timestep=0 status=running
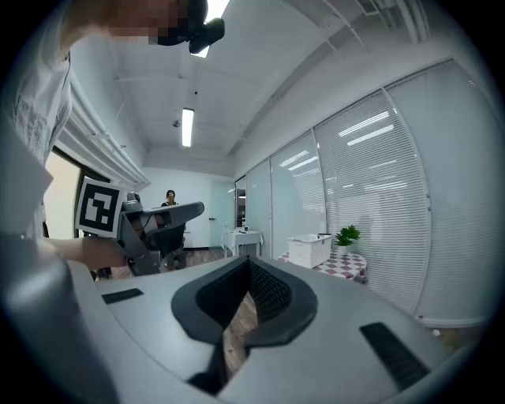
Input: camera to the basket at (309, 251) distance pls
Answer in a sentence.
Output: The basket at (309, 251) has a depth from the camera of 2.6 feet.
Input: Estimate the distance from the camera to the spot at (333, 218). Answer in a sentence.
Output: In this image, the depth of the spot at (333, 218) is roughly 4.2 feet.
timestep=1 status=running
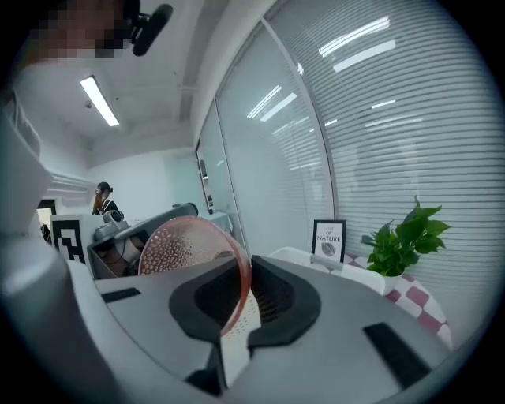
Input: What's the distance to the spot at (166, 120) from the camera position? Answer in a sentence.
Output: The image puts the spot at (166, 120) at a depth of 8.8 feet.
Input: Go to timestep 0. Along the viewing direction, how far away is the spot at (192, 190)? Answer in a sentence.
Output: The estimated depth of the spot at (192, 190) from the camera is 12.3 feet.
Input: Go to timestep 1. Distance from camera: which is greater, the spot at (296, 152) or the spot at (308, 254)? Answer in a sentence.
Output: Depth comparison of the spot at (296, 152) and the spot at (308, 254): the farther is the spot at (296, 152).
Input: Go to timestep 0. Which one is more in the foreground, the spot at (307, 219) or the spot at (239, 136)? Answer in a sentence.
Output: For the spot at (307, 219) versus the spot at (239, 136), closer to the camera is the spot at (307, 219).
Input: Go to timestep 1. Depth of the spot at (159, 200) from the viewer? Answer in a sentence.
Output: The camera is separated from the spot at (159, 200) by 8.9 feet.
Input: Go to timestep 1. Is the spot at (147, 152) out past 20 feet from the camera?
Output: No
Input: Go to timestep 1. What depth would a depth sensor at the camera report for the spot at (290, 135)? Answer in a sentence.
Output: The image puts the spot at (290, 135) at a depth of 2.1 feet.
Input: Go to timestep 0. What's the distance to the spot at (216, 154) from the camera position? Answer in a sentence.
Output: In camera coordinates, the spot at (216, 154) has a depth of 14.1 feet.
